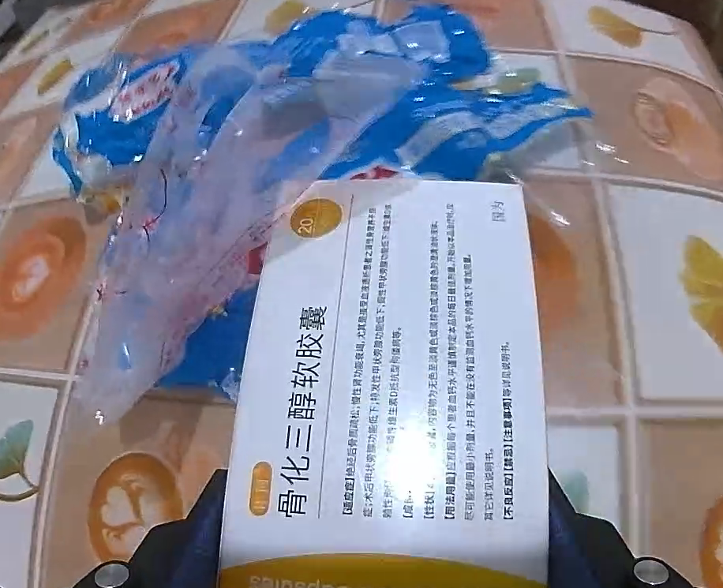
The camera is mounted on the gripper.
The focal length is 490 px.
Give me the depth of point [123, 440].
149 mm

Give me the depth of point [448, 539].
83 mm

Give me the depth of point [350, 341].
105 mm

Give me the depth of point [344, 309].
109 mm

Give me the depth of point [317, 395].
99 mm

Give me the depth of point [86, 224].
203 mm

